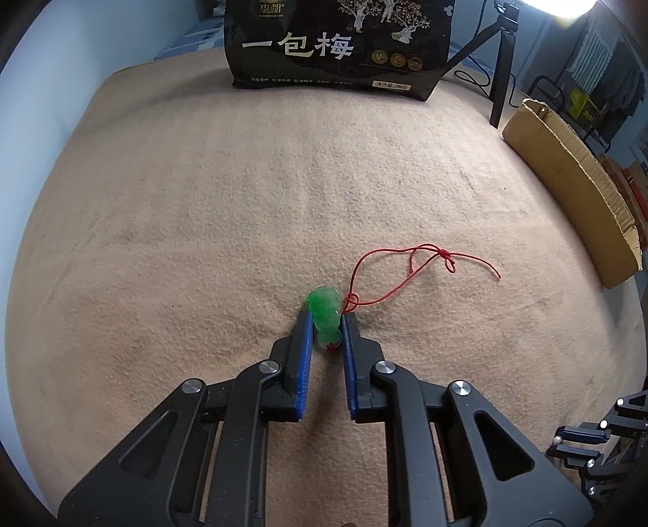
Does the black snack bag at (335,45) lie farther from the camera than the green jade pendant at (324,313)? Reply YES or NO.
YES
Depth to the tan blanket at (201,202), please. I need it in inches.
Approximately 5.6in.
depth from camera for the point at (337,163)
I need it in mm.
I'd estimate 170mm.
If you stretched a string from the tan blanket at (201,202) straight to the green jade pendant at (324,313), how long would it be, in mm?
It's about 102mm.
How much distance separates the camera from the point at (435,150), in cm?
Estimated at 19.3cm.
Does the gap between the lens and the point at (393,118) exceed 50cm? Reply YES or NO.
NO
